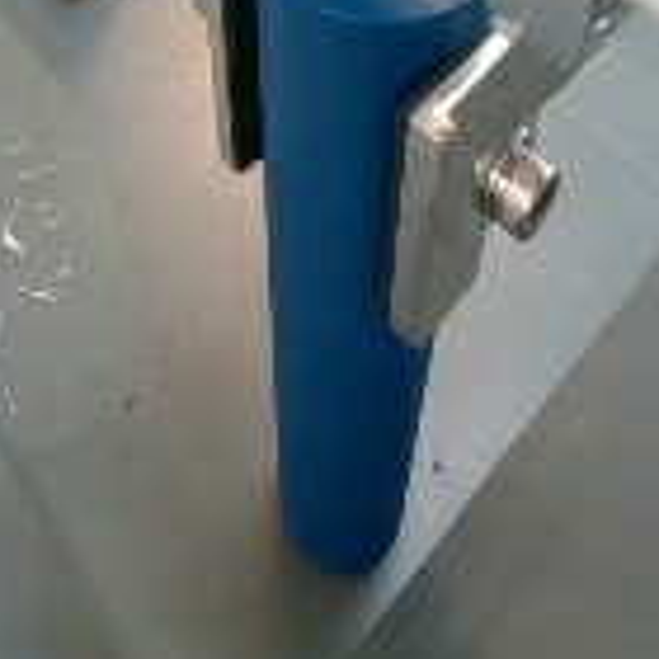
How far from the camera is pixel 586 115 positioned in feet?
1.054

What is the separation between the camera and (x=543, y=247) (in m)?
0.288

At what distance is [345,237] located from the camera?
0.136 m

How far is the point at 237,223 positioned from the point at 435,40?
0.181 m

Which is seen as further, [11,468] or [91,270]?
[91,270]

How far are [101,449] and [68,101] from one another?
0.425ft

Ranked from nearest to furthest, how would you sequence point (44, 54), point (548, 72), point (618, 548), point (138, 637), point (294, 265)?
point (548, 72), point (294, 265), point (618, 548), point (138, 637), point (44, 54)

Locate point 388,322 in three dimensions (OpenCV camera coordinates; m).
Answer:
(0.012, -0.001, 0.151)

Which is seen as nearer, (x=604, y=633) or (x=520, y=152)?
(x=520, y=152)

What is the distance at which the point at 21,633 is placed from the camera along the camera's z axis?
0.611 ft

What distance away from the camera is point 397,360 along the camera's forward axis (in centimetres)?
16.2

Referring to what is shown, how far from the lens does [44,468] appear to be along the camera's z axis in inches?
9.32

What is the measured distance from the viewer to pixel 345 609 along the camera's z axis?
222 millimetres

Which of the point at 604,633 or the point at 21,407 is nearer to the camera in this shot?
the point at 604,633

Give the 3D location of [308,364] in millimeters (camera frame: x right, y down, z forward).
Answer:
(-5, 6, 163)

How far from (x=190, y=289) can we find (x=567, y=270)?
0.468ft

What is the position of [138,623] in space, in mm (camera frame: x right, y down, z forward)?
(-57, 66, 217)

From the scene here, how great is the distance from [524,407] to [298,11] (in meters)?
0.170

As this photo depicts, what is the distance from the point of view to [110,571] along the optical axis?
8.77 inches

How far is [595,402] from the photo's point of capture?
0.229 m

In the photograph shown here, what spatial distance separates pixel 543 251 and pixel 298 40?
193 mm

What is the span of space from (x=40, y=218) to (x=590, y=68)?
0.243 meters

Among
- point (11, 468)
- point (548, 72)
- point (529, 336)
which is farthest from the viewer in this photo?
point (529, 336)
